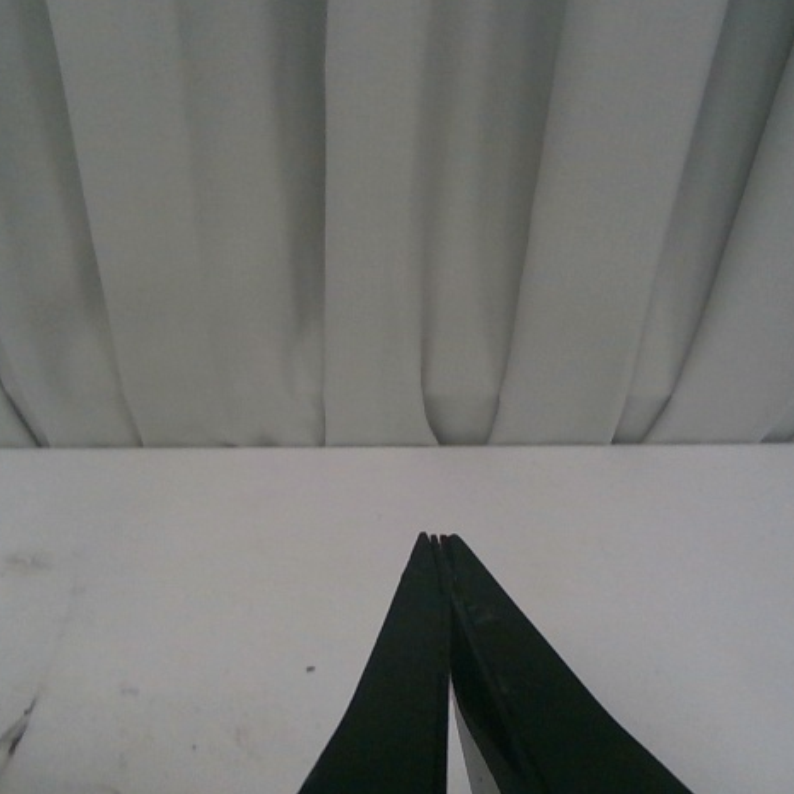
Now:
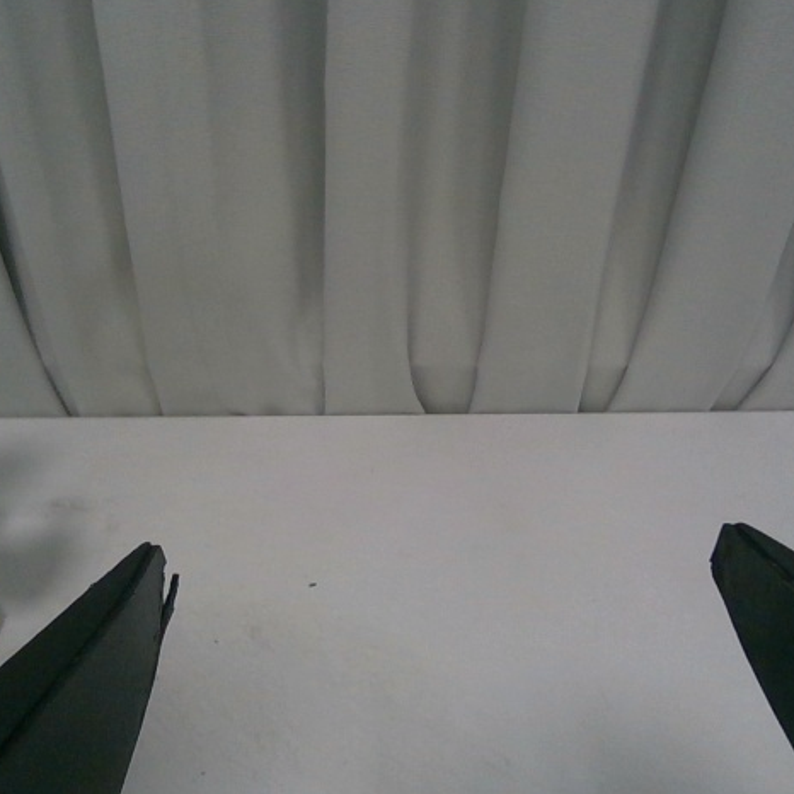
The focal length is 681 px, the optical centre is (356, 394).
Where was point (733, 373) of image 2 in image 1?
[792, 403]
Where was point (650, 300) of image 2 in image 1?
[702, 322]
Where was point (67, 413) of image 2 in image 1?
[36, 443]
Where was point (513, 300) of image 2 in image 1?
[545, 323]
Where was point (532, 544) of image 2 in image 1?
[568, 614]
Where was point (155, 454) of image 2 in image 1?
[132, 495]
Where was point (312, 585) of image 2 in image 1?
[310, 669]
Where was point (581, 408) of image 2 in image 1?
[616, 439]
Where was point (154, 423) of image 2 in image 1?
[132, 456]
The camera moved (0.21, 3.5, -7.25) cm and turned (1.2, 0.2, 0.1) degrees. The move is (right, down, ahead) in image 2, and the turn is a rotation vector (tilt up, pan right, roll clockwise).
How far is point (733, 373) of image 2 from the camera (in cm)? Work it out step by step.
Match in image 1: (792, 403)
Lens distortion: small
With the camera's turn undone = (792, 403) rotated by (-1.2, -0.2, -0.1) degrees = (789, 416)
Shift in x = 789 - 733 = 56 px
Pixels from centre = 789 - 356 = 433 px
Depth = (focal length * move right - pixels from centre * move ahead) / shift = (681 * 0.21 - 433 * (-7.25)) / 56 = (143.01 - (-3139.25)) / 56 = 3282.26 / 56 = 58.6 cm
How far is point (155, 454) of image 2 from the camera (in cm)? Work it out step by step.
Match in image 1: (132, 495)
Lens distortion: small
With the camera's turn undone = (132, 495) rotated by (-1.2, -0.2, -0.1) degrees = (129, 510)
Shift in y = 510 - 454 = 56 px
Pixels from centre = 510 - 394 = 116 px
Depth = (focal length * move down - pixels from centre * move ahead) / shift = (681 * 3.5 - 116 * (-7.25)) / 56 = (2383.5 - (-841)) / 56 = 3224.5 / 56 = 57.6 cm
